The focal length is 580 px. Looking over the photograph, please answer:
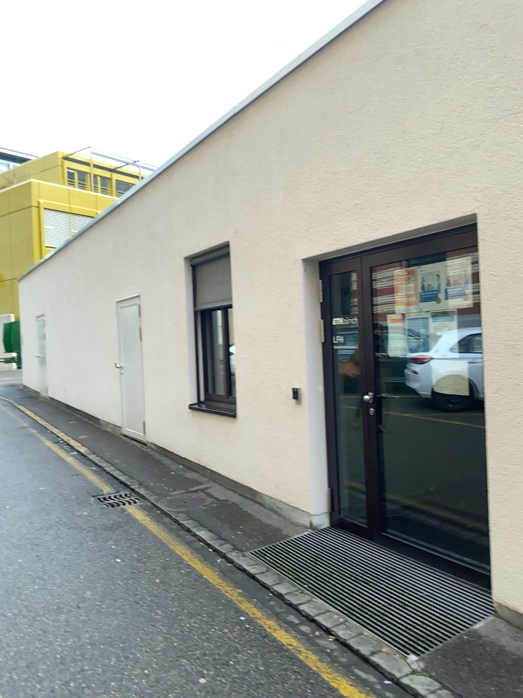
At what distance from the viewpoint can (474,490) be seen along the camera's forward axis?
335 centimetres

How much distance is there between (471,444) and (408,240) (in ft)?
4.42

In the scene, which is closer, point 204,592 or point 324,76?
point 204,592

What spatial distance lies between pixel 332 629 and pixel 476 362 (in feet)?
5.44

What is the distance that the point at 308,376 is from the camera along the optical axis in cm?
469

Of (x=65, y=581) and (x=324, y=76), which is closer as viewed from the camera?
(x=65, y=581)

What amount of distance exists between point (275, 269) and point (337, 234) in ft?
2.86

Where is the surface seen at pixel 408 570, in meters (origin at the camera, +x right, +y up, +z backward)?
(0.94, -1.45, -3.69)

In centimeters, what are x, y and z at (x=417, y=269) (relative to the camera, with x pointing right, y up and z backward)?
(103, 47, -381)

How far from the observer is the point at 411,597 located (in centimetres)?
338

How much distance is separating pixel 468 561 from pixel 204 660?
168cm

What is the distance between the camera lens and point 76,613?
11.0 ft

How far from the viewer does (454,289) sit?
3.52 metres

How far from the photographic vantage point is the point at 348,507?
4500 mm

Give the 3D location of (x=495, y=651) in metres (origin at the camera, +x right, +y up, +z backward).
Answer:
(1.16, -1.53, -2.86)

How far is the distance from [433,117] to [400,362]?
1.57 m

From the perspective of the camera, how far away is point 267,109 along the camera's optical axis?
4.89 m

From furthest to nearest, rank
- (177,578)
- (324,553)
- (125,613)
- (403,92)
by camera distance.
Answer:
1. (324,553)
2. (177,578)
3. (403,92)
4. (125,613)

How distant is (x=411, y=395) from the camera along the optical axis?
3887mm

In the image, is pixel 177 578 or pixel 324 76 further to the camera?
pixel 324 76

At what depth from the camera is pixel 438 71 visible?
10.9 feet

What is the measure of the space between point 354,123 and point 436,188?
0.93 m

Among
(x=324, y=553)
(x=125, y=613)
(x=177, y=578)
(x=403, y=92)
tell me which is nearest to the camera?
(x=125, y=613)
